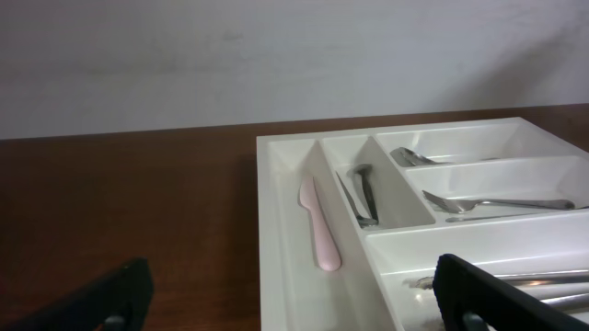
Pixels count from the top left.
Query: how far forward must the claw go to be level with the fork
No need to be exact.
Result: approx. 242 mm
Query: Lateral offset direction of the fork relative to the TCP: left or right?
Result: right
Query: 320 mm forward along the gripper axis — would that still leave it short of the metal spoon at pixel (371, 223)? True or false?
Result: false
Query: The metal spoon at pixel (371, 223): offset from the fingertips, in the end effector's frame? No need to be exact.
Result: right by 89 mm, then down by 142 mm, then forward by 214 mm
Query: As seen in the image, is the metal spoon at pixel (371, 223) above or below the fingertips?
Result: above
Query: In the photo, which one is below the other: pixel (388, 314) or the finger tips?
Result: pixel (388, 314)
